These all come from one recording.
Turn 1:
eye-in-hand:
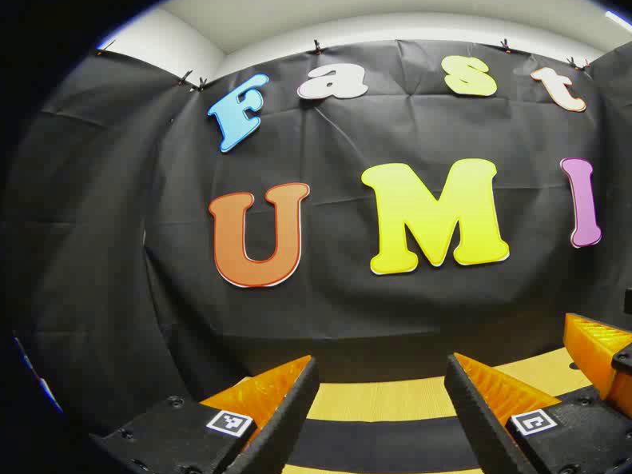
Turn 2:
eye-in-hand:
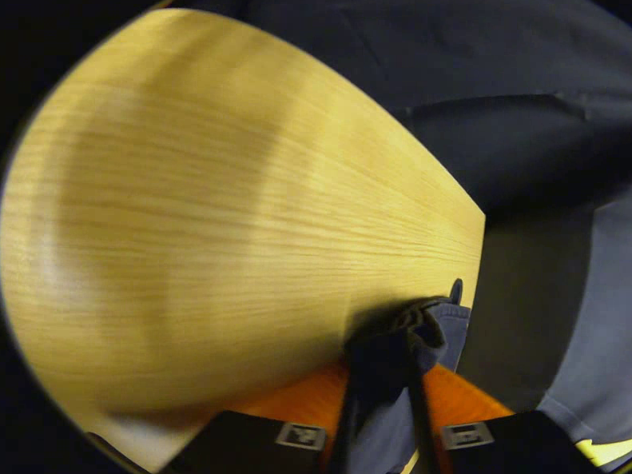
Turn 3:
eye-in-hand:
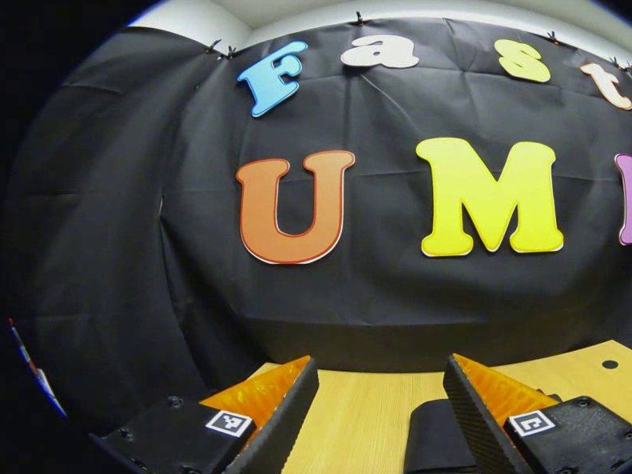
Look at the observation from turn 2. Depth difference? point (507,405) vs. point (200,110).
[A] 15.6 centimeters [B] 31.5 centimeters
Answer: A
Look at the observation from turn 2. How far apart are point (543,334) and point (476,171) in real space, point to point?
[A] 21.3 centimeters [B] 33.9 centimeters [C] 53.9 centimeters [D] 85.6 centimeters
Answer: B
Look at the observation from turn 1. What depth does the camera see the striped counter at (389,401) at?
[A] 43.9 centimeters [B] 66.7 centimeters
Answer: A
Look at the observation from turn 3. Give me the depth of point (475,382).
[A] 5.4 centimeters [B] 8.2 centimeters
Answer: B
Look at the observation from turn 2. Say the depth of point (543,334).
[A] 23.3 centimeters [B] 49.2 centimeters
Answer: A
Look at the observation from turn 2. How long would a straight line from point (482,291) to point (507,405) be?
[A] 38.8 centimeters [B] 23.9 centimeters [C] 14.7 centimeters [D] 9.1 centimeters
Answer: B
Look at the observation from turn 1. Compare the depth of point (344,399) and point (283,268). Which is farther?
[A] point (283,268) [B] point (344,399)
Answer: A
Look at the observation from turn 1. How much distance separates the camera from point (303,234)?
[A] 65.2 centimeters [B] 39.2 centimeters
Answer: A
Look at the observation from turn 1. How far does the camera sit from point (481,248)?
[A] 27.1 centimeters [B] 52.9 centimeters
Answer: B
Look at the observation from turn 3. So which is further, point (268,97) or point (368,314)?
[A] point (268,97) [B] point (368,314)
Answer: A
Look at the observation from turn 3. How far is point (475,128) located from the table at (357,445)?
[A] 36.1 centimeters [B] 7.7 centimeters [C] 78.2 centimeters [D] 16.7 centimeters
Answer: C
